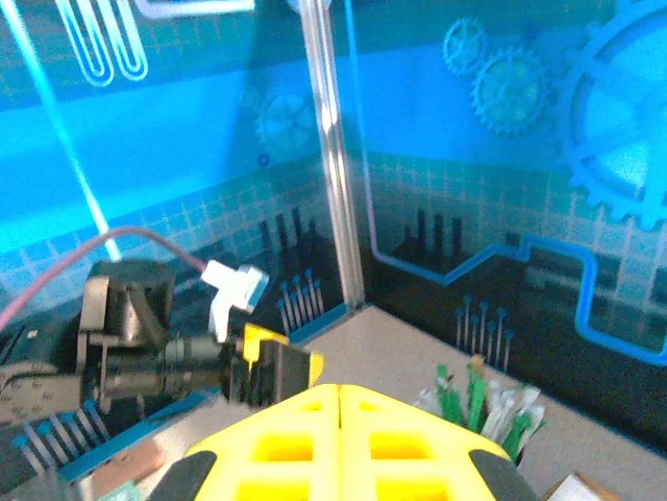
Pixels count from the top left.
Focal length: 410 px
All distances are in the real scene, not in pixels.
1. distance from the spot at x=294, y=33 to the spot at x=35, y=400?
75.2 centimeters
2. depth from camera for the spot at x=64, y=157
61.8 centimeters
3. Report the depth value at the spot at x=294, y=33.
80.5 centimeters
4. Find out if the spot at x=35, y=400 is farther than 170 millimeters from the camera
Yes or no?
yes
